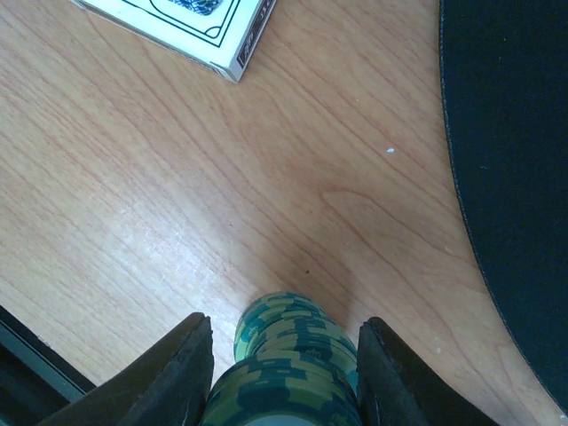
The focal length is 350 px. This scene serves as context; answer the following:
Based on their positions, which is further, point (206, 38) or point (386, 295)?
point (386, 295)

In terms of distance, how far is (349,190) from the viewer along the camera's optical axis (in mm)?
133

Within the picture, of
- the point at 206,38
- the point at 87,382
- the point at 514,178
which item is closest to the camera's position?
the point at 206,38

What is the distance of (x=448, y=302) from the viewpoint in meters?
0.137

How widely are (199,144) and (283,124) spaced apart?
0.033m

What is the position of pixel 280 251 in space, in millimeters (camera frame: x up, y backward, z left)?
(-15, -136, 2)

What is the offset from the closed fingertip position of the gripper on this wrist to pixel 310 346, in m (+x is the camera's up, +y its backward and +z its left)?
(-0.006, -0.007, -0.006)

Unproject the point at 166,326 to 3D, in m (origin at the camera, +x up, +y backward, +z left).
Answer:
(-0.047, -0.142, 0.048)

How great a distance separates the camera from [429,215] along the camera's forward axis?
13.3 cm

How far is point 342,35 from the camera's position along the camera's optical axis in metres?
0.125

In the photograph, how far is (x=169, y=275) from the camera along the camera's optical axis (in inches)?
5.47

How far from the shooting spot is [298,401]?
0.074 meters

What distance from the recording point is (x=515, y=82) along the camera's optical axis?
4.87 inches

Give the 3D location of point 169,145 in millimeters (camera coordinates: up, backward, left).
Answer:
(26, -132, 44)

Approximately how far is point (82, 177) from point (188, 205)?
4.3cm

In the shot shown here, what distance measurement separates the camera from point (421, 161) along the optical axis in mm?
130

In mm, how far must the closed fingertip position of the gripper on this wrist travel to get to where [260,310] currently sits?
36

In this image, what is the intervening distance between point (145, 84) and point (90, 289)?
3.33 inches

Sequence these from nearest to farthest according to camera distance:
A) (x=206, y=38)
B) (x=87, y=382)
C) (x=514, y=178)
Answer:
(x=206, y=38), (x=514, y=178), (x=87, y=382)

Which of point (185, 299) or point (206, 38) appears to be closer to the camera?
point (206, 38)

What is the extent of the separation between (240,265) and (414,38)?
0.349 feet

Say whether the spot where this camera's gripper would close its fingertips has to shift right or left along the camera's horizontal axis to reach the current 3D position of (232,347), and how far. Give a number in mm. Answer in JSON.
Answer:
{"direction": "left", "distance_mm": 23}

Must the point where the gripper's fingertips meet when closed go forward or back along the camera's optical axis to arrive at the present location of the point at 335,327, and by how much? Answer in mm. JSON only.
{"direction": "forward", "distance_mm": 22}

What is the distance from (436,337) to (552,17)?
0.408ft

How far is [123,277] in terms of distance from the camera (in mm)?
140

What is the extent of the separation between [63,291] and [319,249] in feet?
0.347
